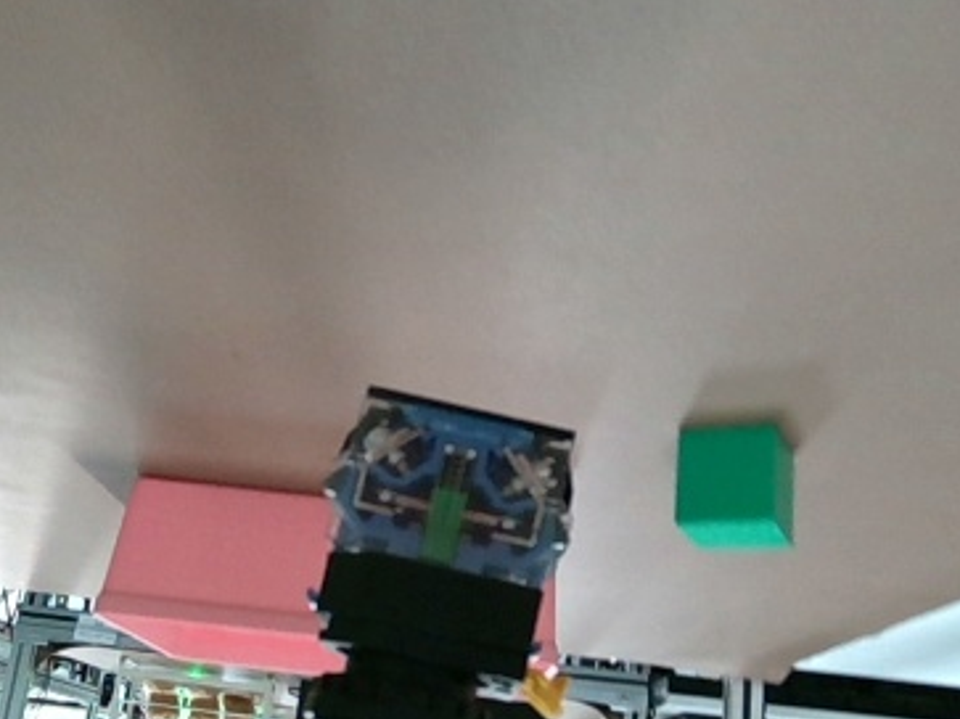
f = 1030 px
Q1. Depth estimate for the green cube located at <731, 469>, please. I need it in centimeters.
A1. 50.4

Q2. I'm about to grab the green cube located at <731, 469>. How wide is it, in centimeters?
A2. 5.5

